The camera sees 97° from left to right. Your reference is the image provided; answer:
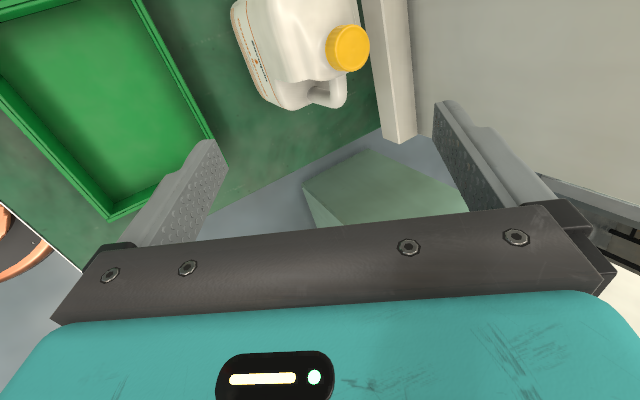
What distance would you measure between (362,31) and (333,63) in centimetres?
4.4

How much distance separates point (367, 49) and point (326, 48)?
4.7 cm

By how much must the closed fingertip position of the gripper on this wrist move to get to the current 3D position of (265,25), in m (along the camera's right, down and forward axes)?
(-0.067, -0.180, 0.198)

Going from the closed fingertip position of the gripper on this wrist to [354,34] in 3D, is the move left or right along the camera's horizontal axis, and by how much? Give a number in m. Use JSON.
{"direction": "right", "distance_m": 0.036}

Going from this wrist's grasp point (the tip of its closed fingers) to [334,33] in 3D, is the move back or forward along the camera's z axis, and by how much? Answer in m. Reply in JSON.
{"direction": "forward", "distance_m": 0.161}

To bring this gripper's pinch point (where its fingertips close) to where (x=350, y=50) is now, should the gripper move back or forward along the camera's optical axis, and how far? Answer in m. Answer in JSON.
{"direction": "forward", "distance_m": 0.166}

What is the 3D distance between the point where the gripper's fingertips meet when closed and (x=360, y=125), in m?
0.57

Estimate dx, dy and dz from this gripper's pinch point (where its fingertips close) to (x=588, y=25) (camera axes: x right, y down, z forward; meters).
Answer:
(0.290, -0.157, 0.161)

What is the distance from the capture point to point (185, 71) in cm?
48.2

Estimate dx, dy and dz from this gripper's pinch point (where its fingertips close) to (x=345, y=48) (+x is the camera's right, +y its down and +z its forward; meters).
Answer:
(0.027, -0.133, 0.162)

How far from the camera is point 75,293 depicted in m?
0.07

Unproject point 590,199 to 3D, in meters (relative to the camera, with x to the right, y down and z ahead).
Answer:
(2.469, -0.005, 2.610)

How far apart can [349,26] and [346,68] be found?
4.1 centimetres

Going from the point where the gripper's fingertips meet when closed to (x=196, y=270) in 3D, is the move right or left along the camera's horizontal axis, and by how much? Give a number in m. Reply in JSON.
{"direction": "left", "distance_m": 0.030}

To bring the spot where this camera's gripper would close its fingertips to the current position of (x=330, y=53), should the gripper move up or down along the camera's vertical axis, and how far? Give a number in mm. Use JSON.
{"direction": "up", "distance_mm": 130}

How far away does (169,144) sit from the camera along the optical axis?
1.684ft

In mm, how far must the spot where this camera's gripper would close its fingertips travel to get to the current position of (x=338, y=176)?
1423

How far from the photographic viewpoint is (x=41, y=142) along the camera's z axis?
39.7 centimetres

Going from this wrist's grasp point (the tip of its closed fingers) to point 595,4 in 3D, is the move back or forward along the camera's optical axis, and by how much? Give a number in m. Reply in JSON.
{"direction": "forward", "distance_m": 0.148}

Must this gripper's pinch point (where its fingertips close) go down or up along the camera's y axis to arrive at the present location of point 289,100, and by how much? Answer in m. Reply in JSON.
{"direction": "up", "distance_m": 0.125}
